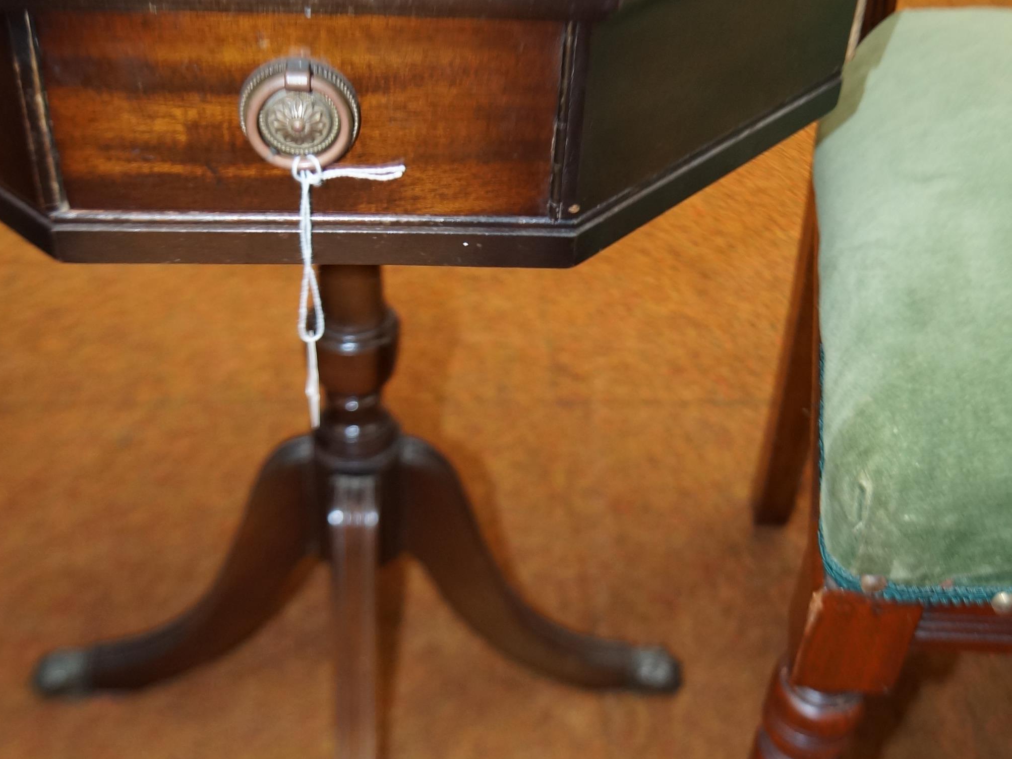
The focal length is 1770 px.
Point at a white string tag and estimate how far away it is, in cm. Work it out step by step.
Position in the image: (309, 281)
Edges: (313, 428), (328, 169)
Size in pixels = sqrt((328 - 313)^2 + (428 - 169)^2) = 259 px
Real size: about 11.0 cm
Depth = focal length * real size / size in pixels = 1770 * 11.0 / 259 = 75.2 cm
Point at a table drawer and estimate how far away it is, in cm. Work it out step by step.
Position in the image: (398, 79)
Edges: (49, 104), (555, 118)
Size in pixels = sqrt((555 - 49)^2 + (118 - 104)^2) = 506 px
Real size: about 18.4 cm
Depth = focal length * real size / size in pixels = 1770 * 18.4 / 506 = 64.4 cm
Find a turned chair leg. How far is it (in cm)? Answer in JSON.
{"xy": [802, 752], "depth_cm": 79.4}
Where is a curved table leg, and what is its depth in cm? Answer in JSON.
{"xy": [352, 728], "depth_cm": 96.2}
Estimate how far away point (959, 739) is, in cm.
107.5
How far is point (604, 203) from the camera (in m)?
0.673
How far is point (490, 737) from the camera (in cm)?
107.0
